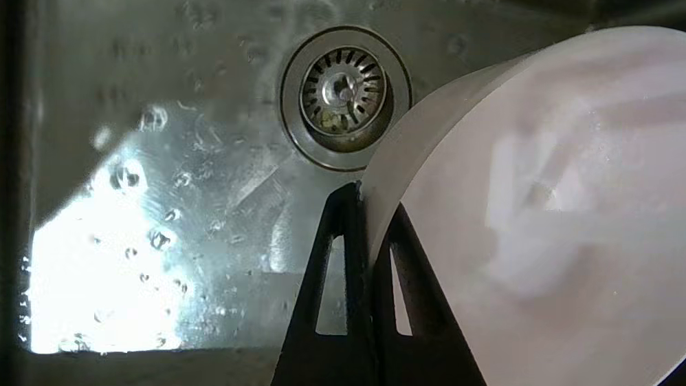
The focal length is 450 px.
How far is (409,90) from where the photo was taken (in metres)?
0.408

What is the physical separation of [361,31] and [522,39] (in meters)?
0.161

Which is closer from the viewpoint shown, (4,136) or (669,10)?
(4,136)

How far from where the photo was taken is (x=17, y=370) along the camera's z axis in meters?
0.314

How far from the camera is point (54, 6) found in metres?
0.301

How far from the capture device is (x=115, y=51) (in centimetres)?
32.0

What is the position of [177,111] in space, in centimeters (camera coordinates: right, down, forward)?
(-12.8, -6.2, 34.1)

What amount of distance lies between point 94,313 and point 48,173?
11.3 cm

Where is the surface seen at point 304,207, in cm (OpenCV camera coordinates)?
(-3.4, 1.3, 38.7)

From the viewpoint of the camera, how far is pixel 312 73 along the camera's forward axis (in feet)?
1.232

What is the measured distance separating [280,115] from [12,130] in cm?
19.2

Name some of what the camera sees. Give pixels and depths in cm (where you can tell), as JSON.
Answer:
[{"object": "drain strainer", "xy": [344, 93], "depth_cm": 38.8}, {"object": "pale pink bowl", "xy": [561, 235]}]

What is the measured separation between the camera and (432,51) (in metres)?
0.411

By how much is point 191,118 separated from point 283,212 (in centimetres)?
10.6

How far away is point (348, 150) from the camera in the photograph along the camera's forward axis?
396 mm

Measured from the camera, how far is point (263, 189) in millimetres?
372
